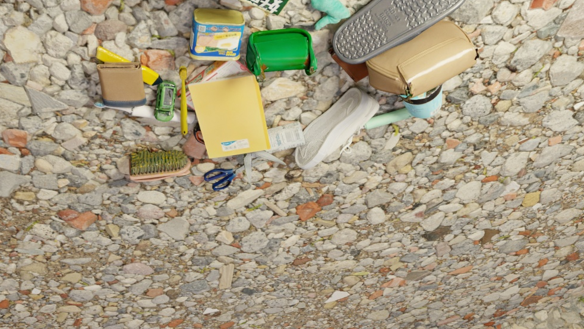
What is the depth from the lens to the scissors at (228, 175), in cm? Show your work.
Edge pixels: (206, 181), (260, 157)
Actual size across the line of sight ≈ 15.2 cm
Size in the image = √((260 − 206)² + (181 − 157)²) = 59 px
Focal length ≈ 550 px
Distance = focal length × actual size / size in the image = 550 × 15.2 / 59 = 141.7 cm
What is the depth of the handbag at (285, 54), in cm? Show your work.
Edge pixels: (245, 60), (317, 60)
Actual size across the line of sight ≈ 13.9 cm
Size in the image = 317 − 245 = 72 px
Distance = focal length × actual size / size in the image = 550 × 13.9 / 72 = 106.2 cm
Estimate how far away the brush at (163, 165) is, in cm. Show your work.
Edge pixels: (129, 165), (190, 165)
Actual size across the line of sight ≈ 14.4 cm
Size in the image = 190 − 129 = 61 px
Distance = focal length × actual size / size in the image = 550 × 14.4 / 61 = 129.8 cm
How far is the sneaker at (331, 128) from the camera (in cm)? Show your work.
Edge pixels: (296, 164), (373, 97)
Actual size across the line of sight ≈ 23.9 cm
Size in the image = √((373 − 296)² + (164 − 97)²) = 102 px
Distance = focal length × actual size / size in the image = 550 × 23.9 / 102 = 128.9 cm
